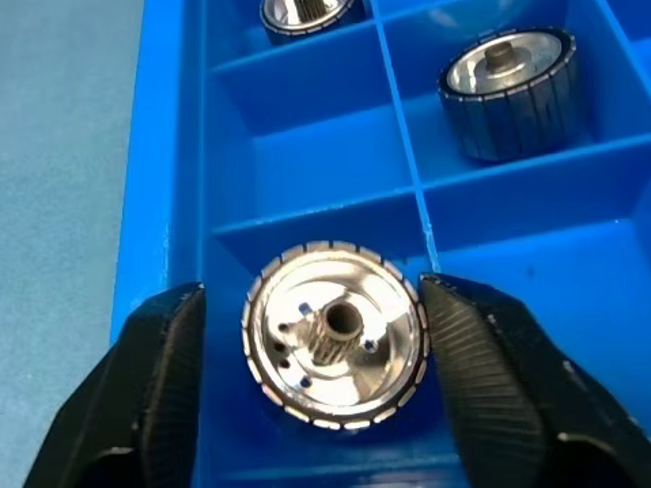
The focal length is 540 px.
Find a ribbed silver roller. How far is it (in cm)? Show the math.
Location: (335, 321)
Edge pixels: (335, 242), (335, 428)
Span in the image = 428 - 242 = 186 px
Actual span ≈ 3.8 cm
Distance = focal length · actual span / span in the image = 540 · 3.8 / 186 = 11.0 cm
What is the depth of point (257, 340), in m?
0.114
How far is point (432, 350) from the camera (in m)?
0.100
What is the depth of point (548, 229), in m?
0.138
